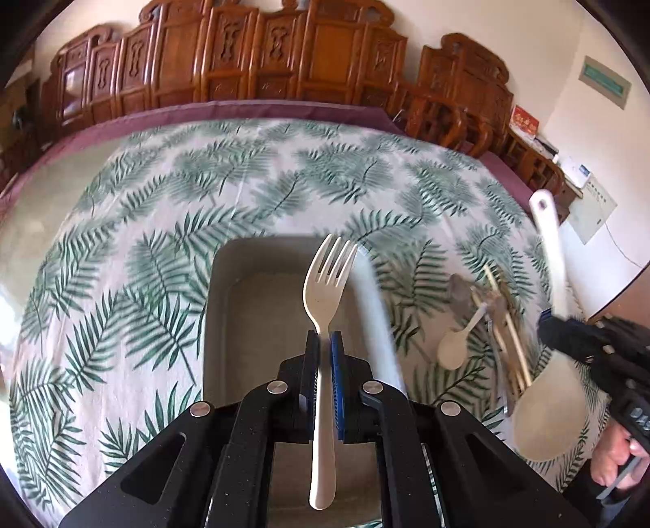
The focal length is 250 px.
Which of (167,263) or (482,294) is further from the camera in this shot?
(482,294)

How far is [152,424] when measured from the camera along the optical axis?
0.14 m

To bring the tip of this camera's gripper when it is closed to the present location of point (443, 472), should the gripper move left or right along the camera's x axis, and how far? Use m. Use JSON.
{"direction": "right", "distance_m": 0.032}

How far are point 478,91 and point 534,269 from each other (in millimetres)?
1271

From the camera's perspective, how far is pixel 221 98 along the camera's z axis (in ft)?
2.78

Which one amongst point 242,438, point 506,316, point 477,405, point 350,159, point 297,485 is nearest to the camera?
point 242,438

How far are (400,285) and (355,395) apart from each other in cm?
19.7

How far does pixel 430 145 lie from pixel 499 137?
1.10m

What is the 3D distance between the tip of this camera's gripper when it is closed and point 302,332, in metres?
0.08

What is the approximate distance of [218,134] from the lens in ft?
1.31

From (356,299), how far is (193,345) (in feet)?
0.49

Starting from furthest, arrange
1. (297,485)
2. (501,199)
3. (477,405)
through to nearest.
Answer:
(501,199)
(477,405)
(297,485)

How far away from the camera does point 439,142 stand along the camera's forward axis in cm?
70.0

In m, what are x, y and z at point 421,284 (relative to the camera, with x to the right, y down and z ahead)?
(0.108, 0.009, 0.266)

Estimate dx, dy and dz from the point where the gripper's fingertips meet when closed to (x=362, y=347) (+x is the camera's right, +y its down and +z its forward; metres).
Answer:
(0.033, 0.027, 0.078)

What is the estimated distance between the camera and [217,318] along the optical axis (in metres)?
0.17

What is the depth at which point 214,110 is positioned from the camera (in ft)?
2.45

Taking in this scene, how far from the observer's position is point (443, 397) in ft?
0.63

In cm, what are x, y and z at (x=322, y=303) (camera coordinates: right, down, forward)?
(-0.1, 1.5, 14.0)

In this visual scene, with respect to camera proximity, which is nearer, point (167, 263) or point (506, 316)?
point (167, 263)

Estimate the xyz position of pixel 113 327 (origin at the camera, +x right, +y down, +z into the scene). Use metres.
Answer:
(-0.199, 0.048, 0.169)

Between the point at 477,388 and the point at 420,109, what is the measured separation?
96.5cm

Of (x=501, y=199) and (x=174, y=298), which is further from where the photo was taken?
(x=501, y=199)

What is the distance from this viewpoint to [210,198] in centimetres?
28.7

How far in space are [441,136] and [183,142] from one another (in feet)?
2.55

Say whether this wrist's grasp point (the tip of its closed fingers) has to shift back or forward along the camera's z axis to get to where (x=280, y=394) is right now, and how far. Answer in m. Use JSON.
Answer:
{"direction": "back", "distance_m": 0.054}

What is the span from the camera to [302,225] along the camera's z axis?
284 millimetres
